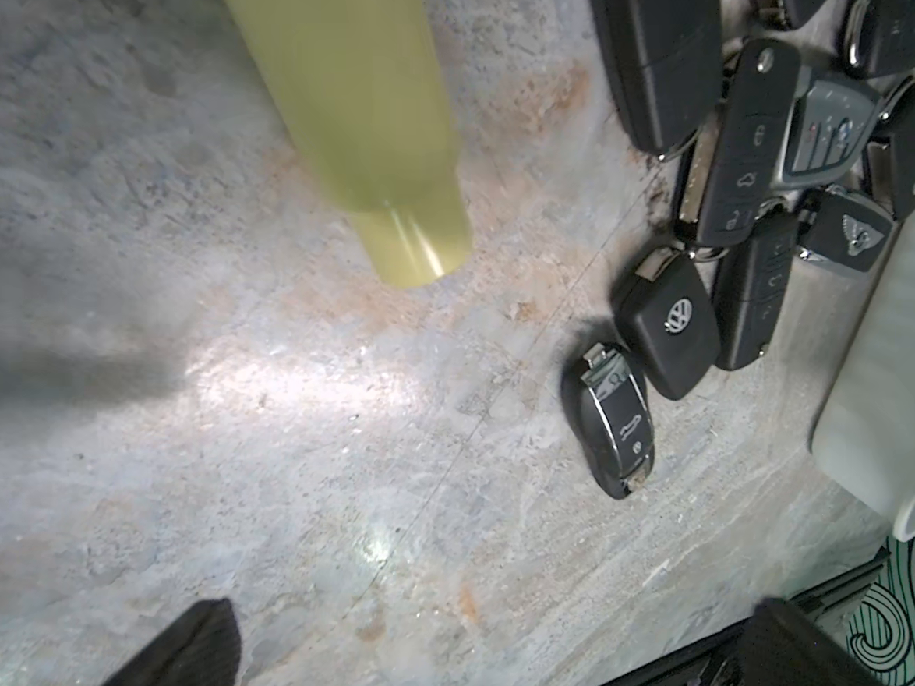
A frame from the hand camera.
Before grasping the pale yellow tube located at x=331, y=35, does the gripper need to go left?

Yep.

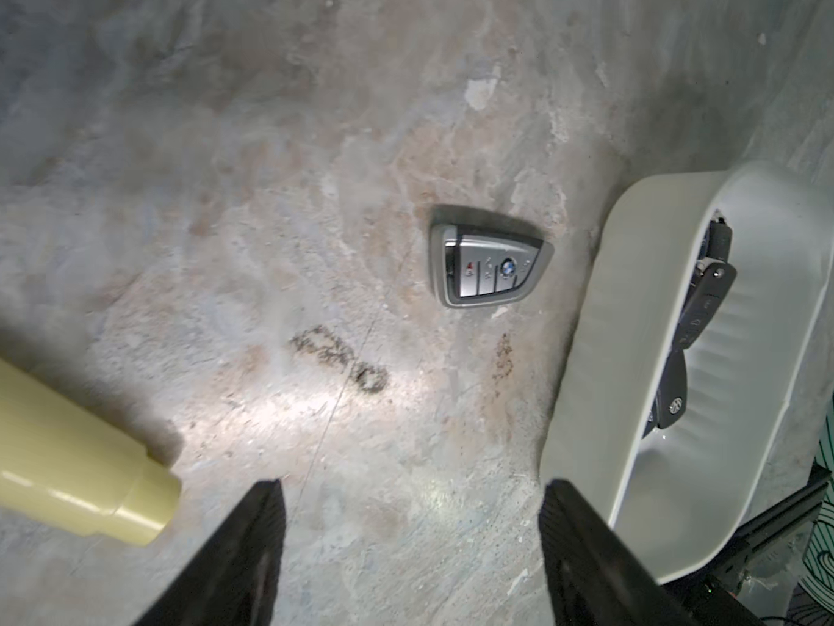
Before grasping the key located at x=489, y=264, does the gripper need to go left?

Nope.

